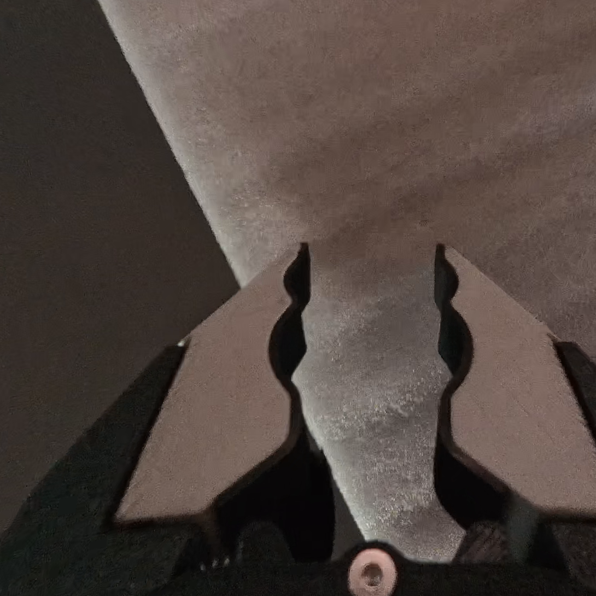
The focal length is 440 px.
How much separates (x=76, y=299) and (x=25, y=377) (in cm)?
3.1

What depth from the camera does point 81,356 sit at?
175 millimetres

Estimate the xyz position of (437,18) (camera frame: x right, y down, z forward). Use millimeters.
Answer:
(58, -115, 171)

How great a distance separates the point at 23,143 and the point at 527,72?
0.197 metres

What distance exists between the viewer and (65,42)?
0.184 metres

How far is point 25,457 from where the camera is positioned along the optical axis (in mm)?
174

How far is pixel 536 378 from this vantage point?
0.077m

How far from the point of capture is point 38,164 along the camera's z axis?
0.182 m

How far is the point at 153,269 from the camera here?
6.91 inches

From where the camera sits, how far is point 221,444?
75 millimetres

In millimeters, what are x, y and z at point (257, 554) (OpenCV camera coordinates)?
(-4, 33, 59)

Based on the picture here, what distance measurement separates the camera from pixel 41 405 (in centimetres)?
17.5

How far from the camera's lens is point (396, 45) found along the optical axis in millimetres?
172

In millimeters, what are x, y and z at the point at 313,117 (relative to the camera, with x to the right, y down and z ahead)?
(8, -71, 172)
